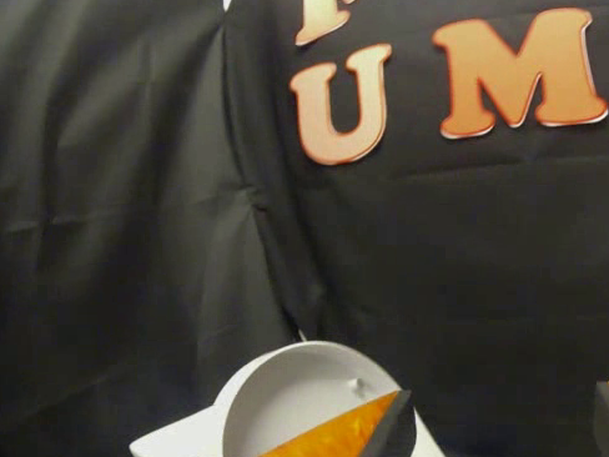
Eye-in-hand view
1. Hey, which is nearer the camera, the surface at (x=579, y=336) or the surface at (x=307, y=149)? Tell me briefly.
It's the surface at (x=579, y=336).
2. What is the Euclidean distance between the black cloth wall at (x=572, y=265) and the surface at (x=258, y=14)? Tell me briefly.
Looks like 143.7 centimeters.
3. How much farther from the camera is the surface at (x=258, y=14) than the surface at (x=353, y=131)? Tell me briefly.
It's 29.0 centimeters farther away.
